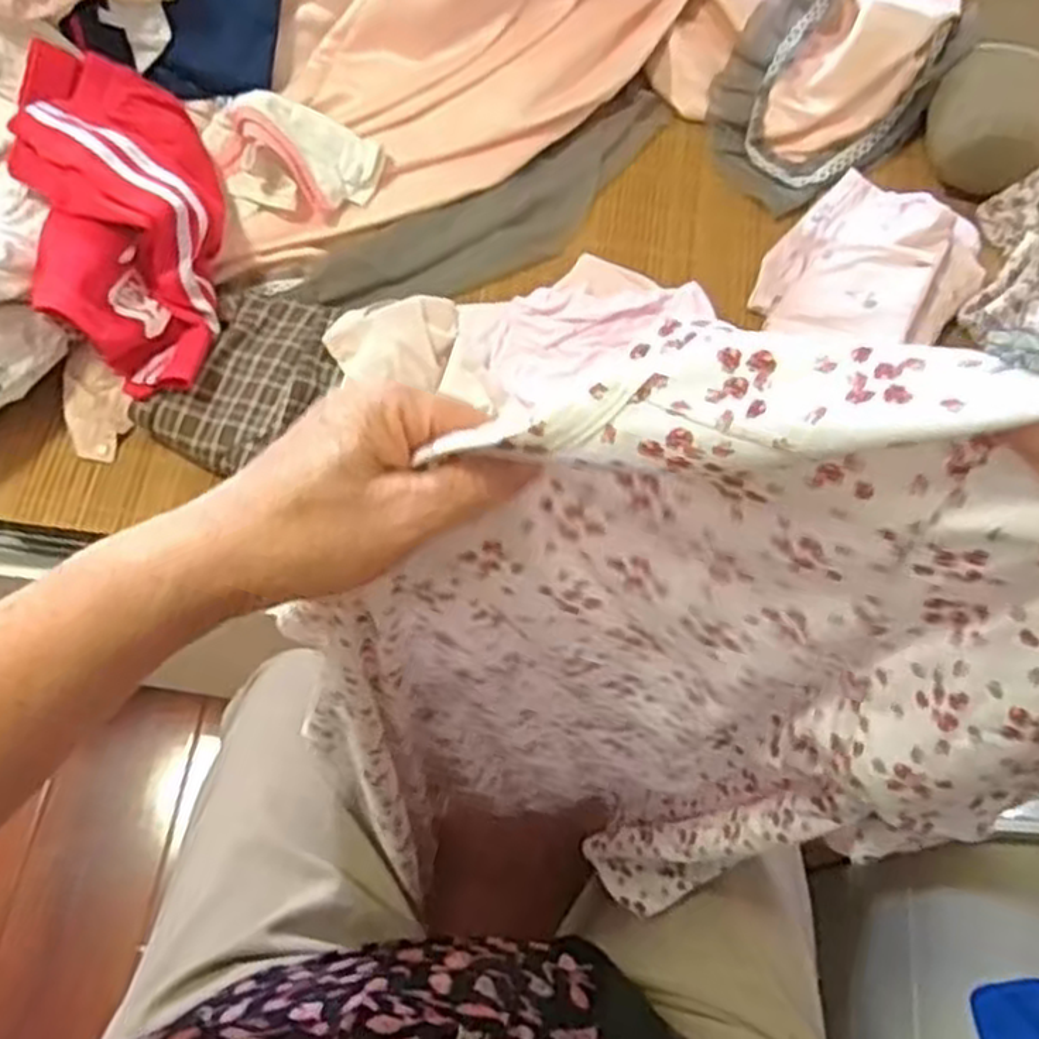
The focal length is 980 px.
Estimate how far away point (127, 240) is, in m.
0.731
